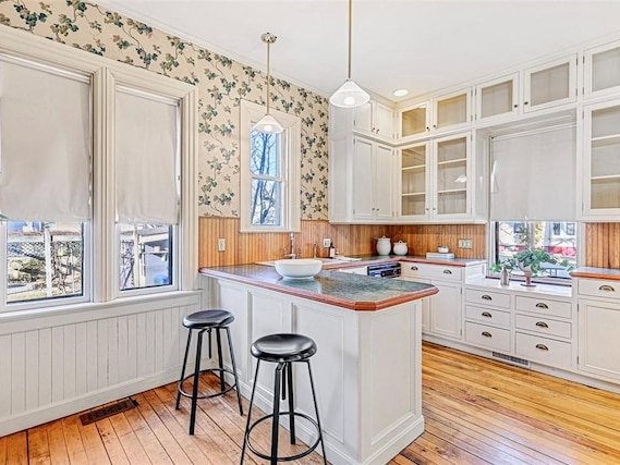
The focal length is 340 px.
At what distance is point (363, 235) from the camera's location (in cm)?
446

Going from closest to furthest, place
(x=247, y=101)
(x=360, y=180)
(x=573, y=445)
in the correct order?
1. (x=573, y=445)
2. (x=247, y=101)
3. (x=360, y=180)

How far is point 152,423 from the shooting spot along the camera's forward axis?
7.17ft

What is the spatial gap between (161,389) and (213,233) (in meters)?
1.31

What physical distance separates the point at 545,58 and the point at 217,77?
9.81 ft

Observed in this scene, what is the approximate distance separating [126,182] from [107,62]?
0.85 metres

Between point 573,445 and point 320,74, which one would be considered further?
point 320,74

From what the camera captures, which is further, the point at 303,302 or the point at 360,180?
the point at 360,180

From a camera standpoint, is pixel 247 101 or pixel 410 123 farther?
pixel 410 123

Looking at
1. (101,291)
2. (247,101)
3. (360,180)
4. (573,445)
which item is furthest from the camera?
(360,180)

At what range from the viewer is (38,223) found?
225 centimetres

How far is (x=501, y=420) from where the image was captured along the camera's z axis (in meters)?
2.19

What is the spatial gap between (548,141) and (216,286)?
354 centimetres

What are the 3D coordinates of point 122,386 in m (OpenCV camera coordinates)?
(-1.38, 1.13, 2.49)

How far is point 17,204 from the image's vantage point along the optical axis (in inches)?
83.8

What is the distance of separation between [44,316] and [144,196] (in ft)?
3.39

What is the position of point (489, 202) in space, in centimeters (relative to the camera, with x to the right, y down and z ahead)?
(206, -35, 387)

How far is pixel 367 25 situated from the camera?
264 cm

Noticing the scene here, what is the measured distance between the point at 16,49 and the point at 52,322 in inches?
67.8

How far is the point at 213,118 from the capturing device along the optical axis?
118 inches

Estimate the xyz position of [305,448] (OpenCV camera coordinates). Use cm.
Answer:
(-3, 124, 194)

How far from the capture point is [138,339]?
101 inches

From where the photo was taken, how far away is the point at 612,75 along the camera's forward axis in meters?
2.80
